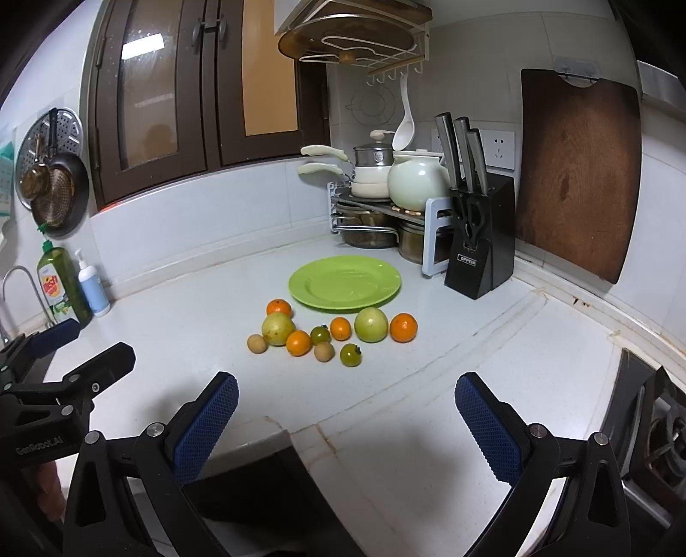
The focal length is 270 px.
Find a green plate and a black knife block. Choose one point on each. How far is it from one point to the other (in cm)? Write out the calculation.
Green plate: at (339, 283), depth ≈ 53.4 cm
Black knife block: at (477, 271), depth ≈ 44.2 cm
Gap across the image ≈ 25.5 cm
Depth gap = 53.4 − 44.2 = 9.2 cm
Straight-line distance = √(gap across the image² + depth gap²) = √(25.5² + 9.2²) = 27.1 cm
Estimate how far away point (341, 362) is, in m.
0.348
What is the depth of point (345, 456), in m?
0.231
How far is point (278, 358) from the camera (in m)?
0.360
